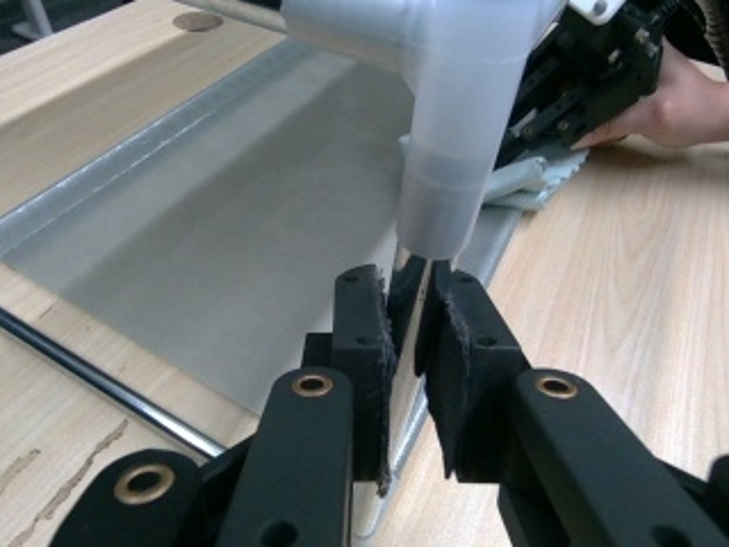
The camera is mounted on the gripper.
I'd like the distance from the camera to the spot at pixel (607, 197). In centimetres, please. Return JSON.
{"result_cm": 36.2}

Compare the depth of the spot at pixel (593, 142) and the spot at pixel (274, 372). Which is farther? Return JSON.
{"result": "spot at pixel (593, 142)"}

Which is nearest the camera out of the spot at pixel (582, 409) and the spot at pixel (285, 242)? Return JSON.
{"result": "spot at pixel (582, 409)"}

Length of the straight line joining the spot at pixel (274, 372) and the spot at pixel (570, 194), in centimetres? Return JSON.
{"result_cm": 24.9}

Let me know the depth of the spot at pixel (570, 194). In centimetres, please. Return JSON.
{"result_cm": 36.0}

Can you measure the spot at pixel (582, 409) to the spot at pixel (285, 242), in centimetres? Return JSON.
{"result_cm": 25.5}

